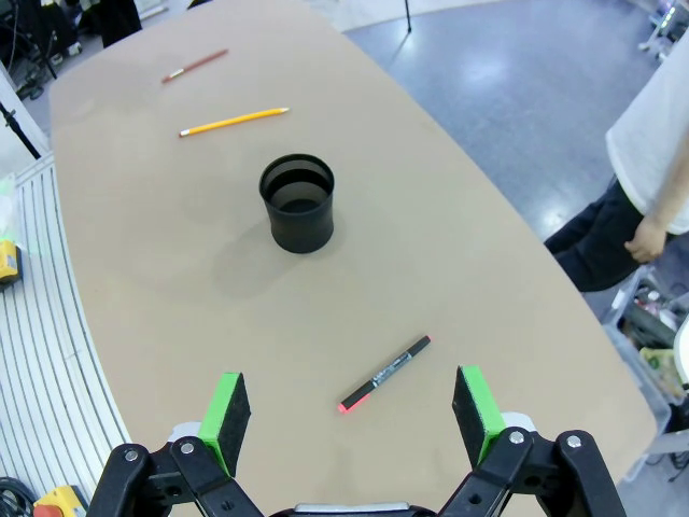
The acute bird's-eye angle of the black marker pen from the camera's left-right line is 39 deg.
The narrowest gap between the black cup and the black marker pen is 6.3 in.
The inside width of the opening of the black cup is 2.9 in.
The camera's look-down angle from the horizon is 66 deg.
